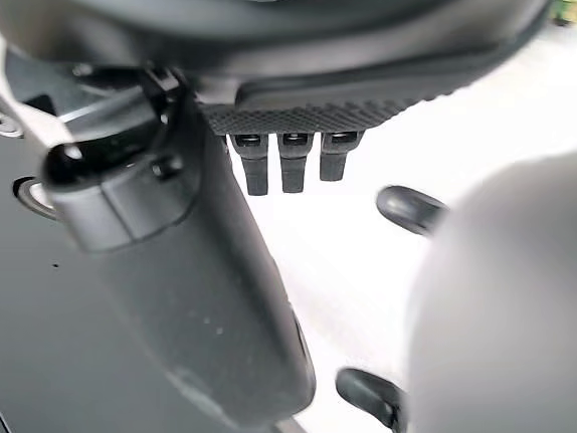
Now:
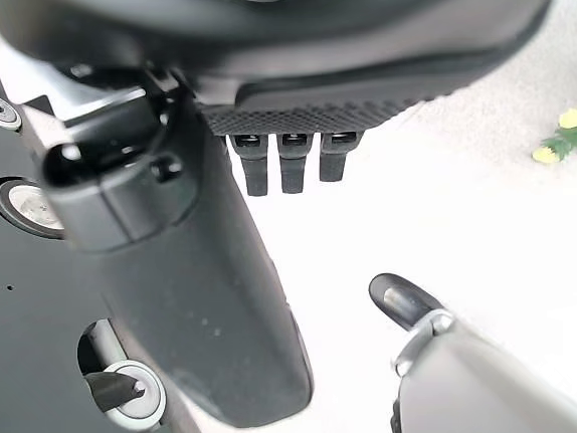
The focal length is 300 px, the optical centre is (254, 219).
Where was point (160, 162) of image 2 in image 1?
on the gripper
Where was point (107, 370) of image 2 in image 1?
hidden
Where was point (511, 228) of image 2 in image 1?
[488, 114]
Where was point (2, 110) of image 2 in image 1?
[1, 122]
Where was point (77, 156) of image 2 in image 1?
on the gripper
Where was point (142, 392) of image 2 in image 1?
hidden
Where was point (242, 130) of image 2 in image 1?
on the gripper
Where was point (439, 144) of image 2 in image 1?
hidden
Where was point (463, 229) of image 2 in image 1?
[446, 125]
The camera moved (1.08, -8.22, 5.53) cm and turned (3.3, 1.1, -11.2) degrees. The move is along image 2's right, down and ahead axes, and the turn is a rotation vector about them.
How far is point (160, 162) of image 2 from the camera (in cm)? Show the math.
In image 1: it moves with the camera, so can't triangulate
Depth by eye ≈ 5.7 cm
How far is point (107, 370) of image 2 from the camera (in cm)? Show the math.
In image 1: hidden, so can't triangulate
Depth by eye ≈ 56.1 cm
